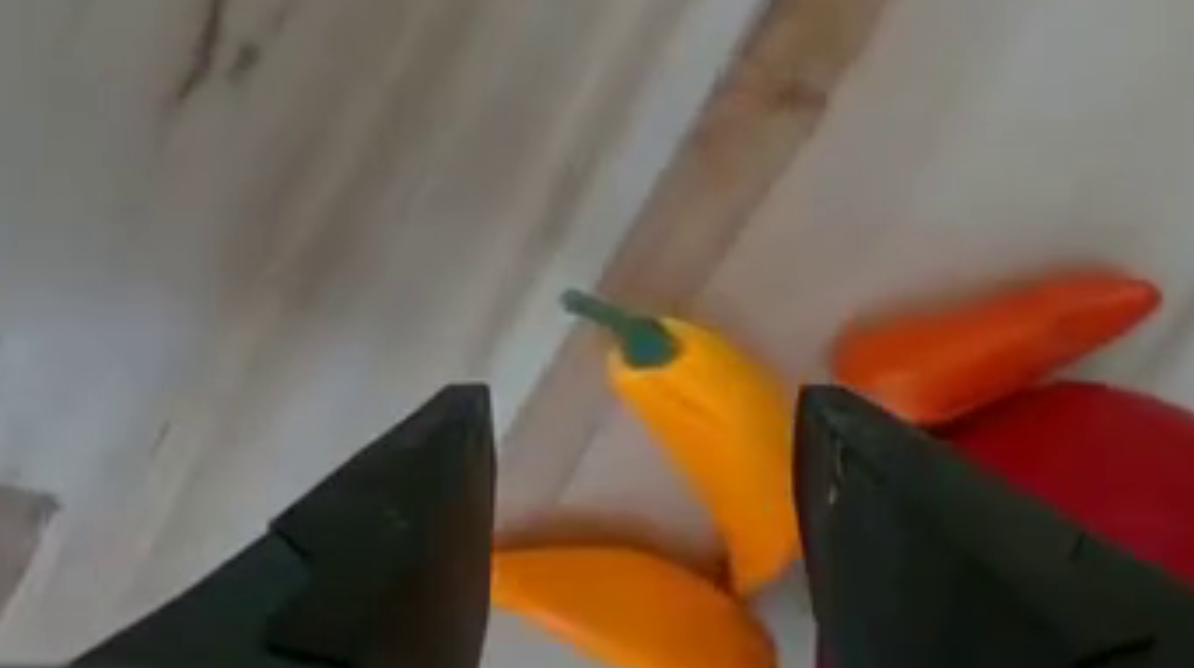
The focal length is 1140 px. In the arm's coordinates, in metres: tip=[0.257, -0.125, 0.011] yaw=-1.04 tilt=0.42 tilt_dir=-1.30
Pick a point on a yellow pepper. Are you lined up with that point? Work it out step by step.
Yellow pepper: pixel (712, 442)
Spot straight below the gripper: (559, 331)
Offset right in the picture ≈ 0.015 m
Offset up in the picture ≈ -0.012 m
Picture right, in the arm's axes = (cos(yaw), sin(yaw)) = (cos(-1.04), sin(-1.04)) = (0.506, -0.862)
Picture up, in the arm's axes = (-sin(yaw), cos(yaw)) = (0.862, 0.506)
Move = offset right · picture right + offset up · picture up = 0.015 · (0.506, -0.862) + (-0.012) · (0.862, 0.506) = (-0.003, -0.019) m
New position = tip + move = (0.257, -0.125) + (-0.003, -0.019) = (0.254, -0.144) m
Distance to move = √((-0.003)² + (-0.019)²) = 0.019 m
Lined up (within 0.02 m)? 0.019 < 0.02, so yes
